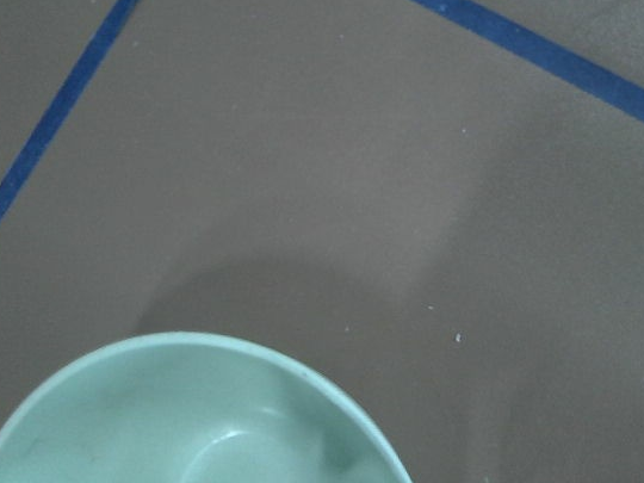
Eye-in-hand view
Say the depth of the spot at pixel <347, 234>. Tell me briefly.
7.7 in, roughly.
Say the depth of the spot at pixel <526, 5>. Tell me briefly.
7.6 in, roughly.
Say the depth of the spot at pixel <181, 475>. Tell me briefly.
7.6 in, roughly.
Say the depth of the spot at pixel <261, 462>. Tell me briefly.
7.6 in, roughly.
